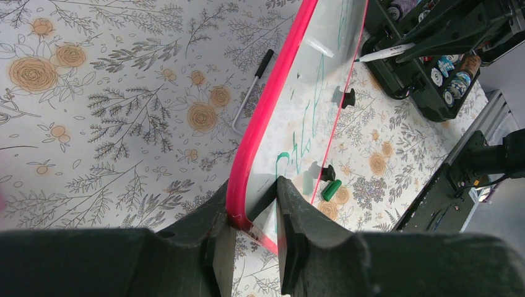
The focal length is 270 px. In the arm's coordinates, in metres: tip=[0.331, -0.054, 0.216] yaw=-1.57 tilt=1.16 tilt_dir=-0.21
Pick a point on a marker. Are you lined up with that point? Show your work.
Marker: at (392, 52)
Going straight down, the gripper lands at: (259, 184)
Gap right in the picture ≈ 0.201 m
Gap up in the picture ≈ 0.177 m
Picture right, in the arm's axes = (cos(yaw), sin(yaw)) = (cos(-1.57), sin(-1.57)) = (0.001, -1.000)
Picture up, in the arm's axes = (-sin(yaw), cos(yaw)) = (1.000, 0.001)
Move = gap right × picture right + gap up × picture up = 0.201 × (0.001, -1.000) + 0.177 × (1.000, 0.001) = (0.177, -0.201) m
Target = tip + move = (0.331, -0.054) + (0.177, -0.201) = (0.508, -0.255) m
Distance to move = √(0.177² + (-0.201)²) = 0.268 m
Lined up (within 0.02 m)? 0.268 ≥ 0.02, so no
